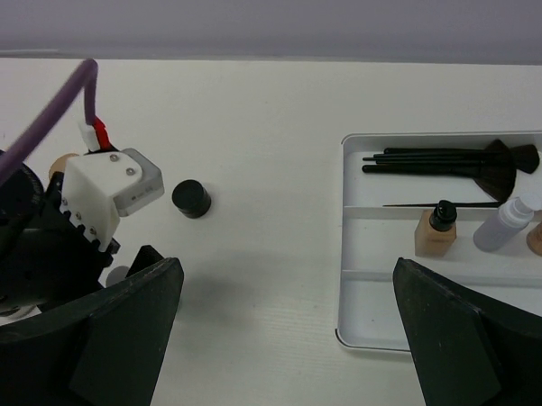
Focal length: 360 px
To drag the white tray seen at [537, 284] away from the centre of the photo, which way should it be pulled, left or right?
right
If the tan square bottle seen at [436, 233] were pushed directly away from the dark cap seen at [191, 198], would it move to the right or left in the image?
right
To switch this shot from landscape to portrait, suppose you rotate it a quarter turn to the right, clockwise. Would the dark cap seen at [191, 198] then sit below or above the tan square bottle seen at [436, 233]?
above
